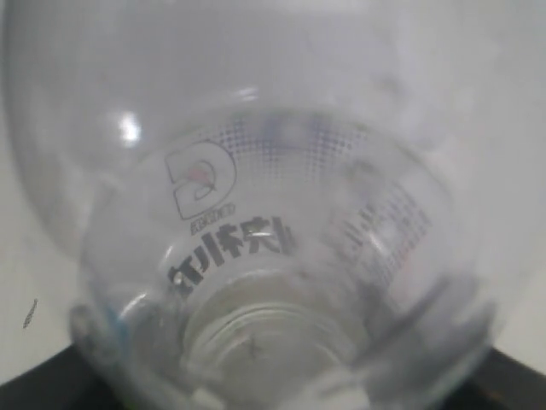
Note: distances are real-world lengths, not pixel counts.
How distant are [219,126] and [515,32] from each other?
0.29m

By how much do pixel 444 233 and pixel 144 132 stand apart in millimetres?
201

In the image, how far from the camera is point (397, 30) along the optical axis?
0.36 m

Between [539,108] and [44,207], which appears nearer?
[44,207]

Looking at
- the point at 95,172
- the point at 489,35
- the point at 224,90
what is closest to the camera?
the point at 95,172

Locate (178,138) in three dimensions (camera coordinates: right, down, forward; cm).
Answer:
(-6.1, -3.3, 27.6)

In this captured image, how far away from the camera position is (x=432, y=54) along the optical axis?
35.2cm

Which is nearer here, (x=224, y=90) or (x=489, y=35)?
(x=224, y=90)

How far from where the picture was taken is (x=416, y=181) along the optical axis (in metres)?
0.27

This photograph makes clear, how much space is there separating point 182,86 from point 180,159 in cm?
7.3

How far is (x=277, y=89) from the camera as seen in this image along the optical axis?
0.32 metres

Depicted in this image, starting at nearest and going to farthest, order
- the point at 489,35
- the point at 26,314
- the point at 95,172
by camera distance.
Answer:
the point at 26,314
the point at 95,172
the point at 489,35

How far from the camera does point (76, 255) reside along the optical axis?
0.23 meters

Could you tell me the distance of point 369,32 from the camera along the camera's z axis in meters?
0.36

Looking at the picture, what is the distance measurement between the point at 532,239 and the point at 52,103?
32.0 centimetres

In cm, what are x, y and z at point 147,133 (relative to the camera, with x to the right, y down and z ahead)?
(-8.2, -3.7, 27.7)

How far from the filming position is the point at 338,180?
0.27 metres

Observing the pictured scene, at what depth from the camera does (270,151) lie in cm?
27.5

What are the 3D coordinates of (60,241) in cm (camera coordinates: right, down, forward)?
(-11.7, 2.8, 23.4)

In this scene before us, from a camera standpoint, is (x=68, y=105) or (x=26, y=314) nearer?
(x=26, y=314)

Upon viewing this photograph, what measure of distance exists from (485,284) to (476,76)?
182mm

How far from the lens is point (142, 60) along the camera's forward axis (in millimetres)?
319
